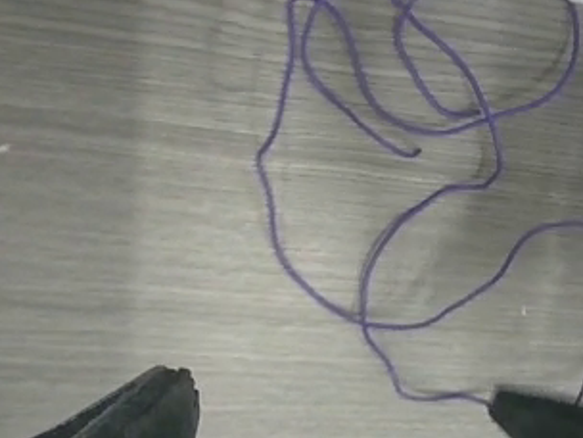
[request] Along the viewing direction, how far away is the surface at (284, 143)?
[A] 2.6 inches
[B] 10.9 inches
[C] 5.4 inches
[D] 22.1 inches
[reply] B
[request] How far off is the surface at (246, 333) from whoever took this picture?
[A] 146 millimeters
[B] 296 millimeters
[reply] B
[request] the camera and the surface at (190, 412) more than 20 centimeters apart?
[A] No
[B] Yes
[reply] A
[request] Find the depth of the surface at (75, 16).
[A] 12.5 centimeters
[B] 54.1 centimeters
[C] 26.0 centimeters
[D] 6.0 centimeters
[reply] C
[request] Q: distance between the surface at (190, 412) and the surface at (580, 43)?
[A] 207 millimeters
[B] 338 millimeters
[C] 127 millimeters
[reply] A
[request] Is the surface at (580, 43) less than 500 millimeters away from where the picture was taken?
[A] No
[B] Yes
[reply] B
